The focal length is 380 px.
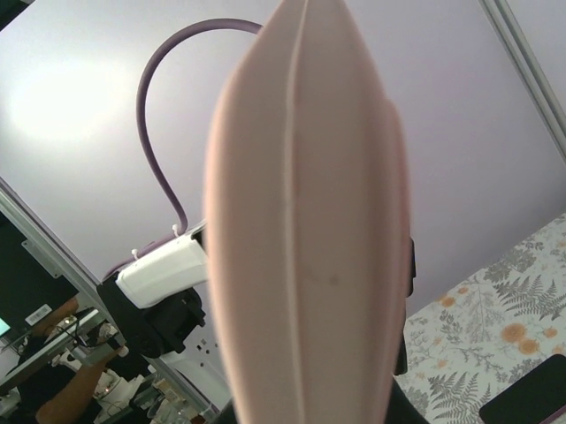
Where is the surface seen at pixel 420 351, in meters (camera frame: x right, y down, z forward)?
(0.264, 0.267, 0.705)

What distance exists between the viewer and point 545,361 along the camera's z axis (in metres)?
0.071

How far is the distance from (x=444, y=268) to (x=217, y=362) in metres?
0.564

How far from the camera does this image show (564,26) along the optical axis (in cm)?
60.7

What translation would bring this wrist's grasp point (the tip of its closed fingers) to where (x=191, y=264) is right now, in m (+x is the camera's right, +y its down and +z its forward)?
(-0.105, 0.020, 0.311)

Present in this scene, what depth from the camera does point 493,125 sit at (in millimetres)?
772

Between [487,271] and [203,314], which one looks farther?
[487,271]

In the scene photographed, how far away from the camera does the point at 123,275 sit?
0.470 m

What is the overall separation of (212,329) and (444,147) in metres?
0.587

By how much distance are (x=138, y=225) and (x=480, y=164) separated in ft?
2.461

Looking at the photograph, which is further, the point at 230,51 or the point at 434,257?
the point at 434,257

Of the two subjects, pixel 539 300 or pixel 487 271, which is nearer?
pixel 539 300

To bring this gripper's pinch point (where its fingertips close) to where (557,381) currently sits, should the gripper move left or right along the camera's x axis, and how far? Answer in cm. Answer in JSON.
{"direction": "right", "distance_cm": 4.2}

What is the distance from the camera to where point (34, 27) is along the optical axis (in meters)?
0.748

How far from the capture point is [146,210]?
0.829 meters

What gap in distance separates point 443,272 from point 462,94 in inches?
15.66

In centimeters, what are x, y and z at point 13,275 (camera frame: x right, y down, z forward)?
(-60.6, 14.3, 90.5)

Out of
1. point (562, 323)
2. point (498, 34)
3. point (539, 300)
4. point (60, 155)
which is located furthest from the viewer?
point (60, 155)

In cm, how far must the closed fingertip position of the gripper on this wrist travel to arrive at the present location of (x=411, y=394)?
64.3

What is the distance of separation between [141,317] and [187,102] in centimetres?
45.3

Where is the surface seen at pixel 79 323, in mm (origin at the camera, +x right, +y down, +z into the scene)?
(-507, 280, 986)

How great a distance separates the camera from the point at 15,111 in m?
0.784

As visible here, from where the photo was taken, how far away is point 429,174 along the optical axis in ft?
2.624

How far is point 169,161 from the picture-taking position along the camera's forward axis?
80.4 cm

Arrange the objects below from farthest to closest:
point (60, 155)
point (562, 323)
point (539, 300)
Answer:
1. point (60, 155)
2. point (539, 300)
3. point (562, 323)

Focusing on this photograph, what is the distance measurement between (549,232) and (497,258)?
0.439 feet

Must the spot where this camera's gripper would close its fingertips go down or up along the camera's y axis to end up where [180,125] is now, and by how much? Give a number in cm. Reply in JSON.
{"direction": "up", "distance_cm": 20.9}
